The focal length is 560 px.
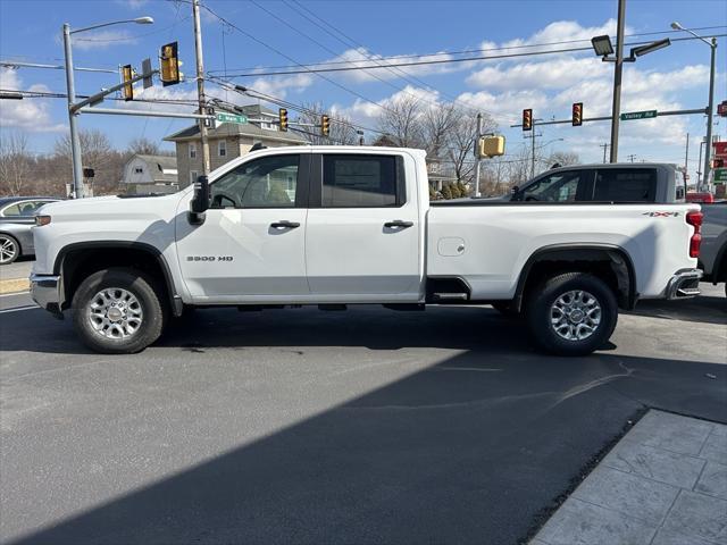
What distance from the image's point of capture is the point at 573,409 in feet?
14.3

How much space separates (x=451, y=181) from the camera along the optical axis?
63.8 m

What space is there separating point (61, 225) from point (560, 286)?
496cm

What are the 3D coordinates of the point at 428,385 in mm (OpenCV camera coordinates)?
(573, 992, 4906)

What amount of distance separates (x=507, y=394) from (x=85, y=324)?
4139mm

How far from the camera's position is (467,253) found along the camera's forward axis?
551 centimetres

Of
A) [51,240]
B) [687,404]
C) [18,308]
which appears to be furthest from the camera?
[18,308]

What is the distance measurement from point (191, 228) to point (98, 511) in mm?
2987

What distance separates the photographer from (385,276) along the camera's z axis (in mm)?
5562

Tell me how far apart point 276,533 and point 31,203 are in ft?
47.7

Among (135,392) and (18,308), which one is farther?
(18,308)

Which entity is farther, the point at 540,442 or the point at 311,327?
the point at 311,327

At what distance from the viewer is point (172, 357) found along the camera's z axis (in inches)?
225

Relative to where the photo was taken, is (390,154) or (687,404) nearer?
(687,404)

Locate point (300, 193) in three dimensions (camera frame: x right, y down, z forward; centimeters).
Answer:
(-62, -78, 554)

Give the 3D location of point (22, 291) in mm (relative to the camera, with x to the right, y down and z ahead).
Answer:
(-6025, 331, 9867)

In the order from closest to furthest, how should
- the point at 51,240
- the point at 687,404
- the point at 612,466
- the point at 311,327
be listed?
the point at 612,466 → the point at 687,404 → the point at 51,240 → the point at 311,327

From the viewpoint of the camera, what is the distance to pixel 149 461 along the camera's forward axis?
355cm

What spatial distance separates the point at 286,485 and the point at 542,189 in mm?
7045

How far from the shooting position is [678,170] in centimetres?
891

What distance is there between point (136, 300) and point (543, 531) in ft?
14.4

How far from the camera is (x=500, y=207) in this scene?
550 cm

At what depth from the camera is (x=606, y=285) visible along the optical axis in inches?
224
